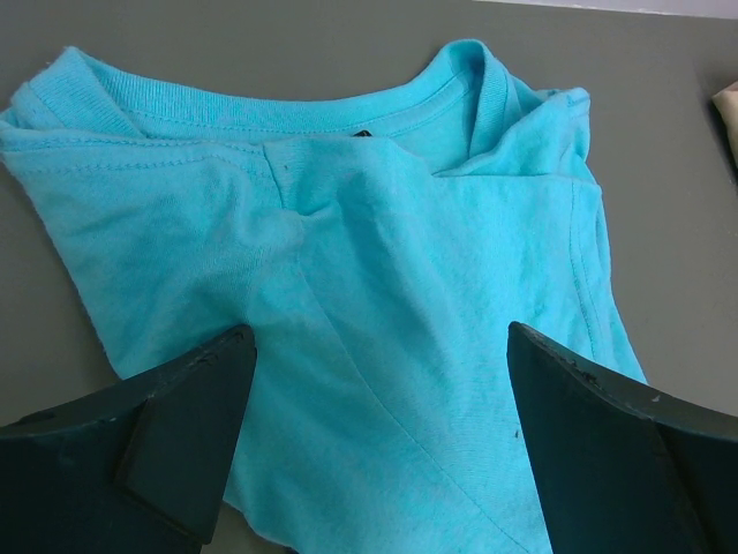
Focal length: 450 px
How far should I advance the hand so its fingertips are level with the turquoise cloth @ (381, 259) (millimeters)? 31 mm
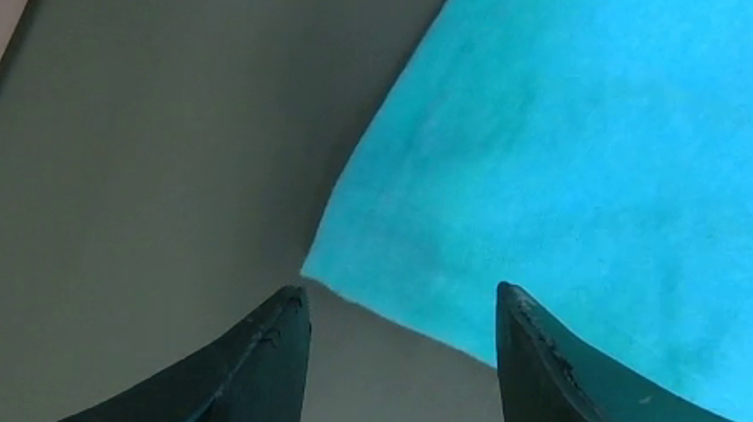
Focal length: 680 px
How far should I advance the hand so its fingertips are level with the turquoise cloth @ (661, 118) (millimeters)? 60 mm
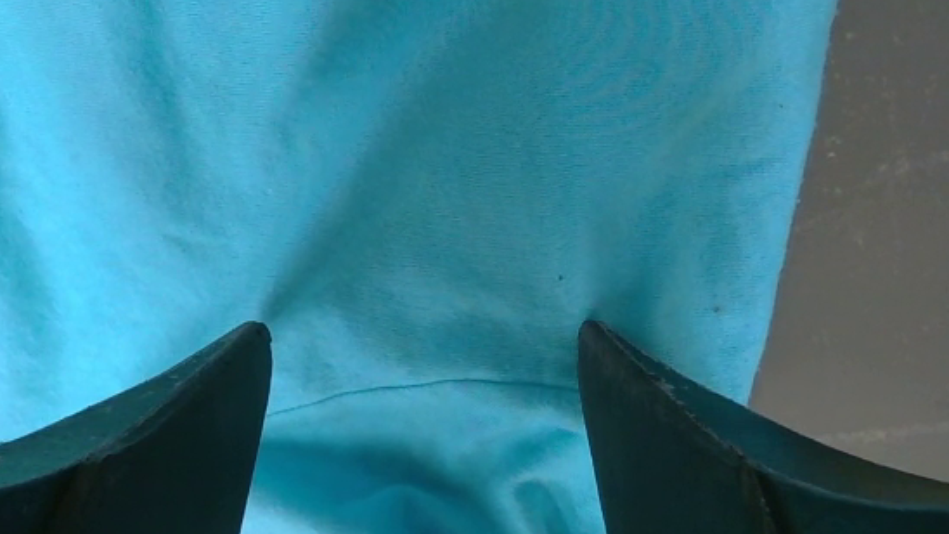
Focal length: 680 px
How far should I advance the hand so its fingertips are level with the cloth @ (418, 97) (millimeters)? 31 mm
